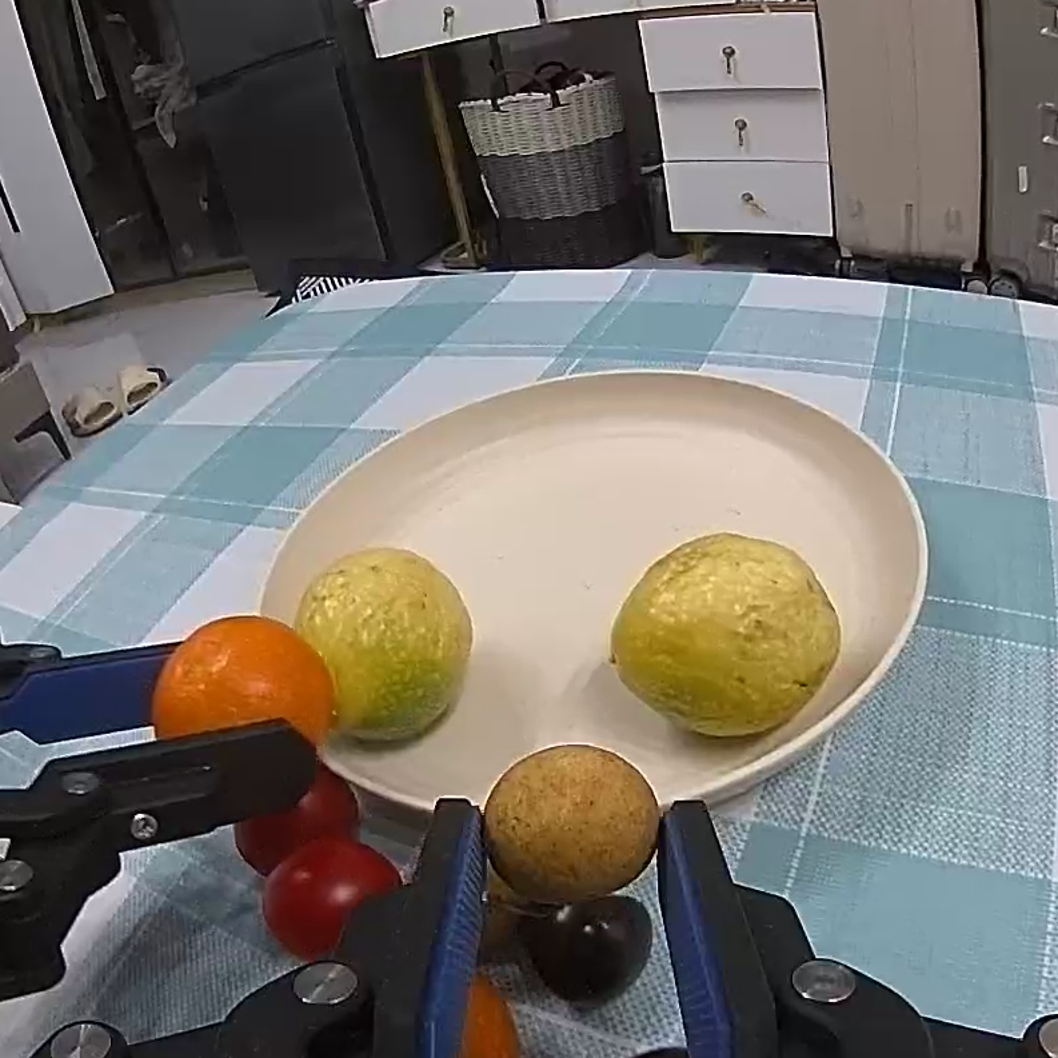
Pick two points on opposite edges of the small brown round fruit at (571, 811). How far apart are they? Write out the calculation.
Actual span ≈ 2.4 cm
Opposite edges: (571, 745), (571, 901)
Span in pixels = 901 - 745 = 156 px
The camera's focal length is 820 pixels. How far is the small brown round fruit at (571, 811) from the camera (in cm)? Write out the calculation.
Distance from the camera = focal length × actual span / span in pixels = 820 × 2.4 / 156 = 12.6 cm
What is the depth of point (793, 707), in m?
0.191
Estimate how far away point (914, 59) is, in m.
1.200
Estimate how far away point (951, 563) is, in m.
0.250
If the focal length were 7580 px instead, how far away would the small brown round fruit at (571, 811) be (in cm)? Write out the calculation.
Distance from the camera = focal length × actual span / span in pixels = 7580 × 2.4 / 156 = 116.6 cm
